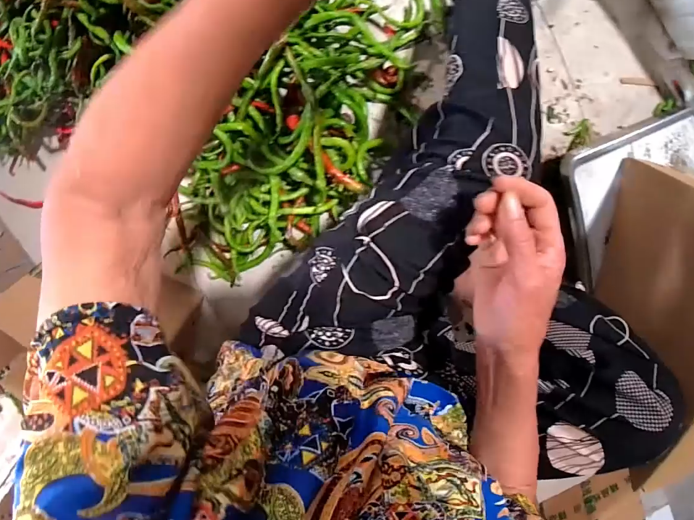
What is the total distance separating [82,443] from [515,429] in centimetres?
32.4

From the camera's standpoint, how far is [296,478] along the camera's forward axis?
0.184m

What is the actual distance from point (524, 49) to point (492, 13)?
1.96 inches

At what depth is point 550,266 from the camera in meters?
0.250

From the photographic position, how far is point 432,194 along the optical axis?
0.310 m

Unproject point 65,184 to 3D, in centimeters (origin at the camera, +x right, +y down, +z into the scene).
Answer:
(-15.3, -4.4, 16.3)

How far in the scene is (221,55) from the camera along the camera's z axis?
0.511 ft

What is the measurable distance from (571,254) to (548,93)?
0.875ft

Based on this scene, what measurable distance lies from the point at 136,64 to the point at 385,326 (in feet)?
1.006

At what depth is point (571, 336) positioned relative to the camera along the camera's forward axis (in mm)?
386

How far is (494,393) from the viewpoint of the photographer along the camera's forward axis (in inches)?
11.68

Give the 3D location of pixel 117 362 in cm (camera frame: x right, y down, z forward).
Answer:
(-10.2, 4.7, 14.4)

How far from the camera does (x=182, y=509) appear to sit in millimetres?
132

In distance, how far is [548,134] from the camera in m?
0.540

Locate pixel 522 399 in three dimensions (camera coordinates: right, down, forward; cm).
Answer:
(14.9, 11.3, 27.6)

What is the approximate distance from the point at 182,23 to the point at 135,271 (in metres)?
0.138

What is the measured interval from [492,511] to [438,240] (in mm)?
227

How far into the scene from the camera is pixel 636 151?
445 millimetres
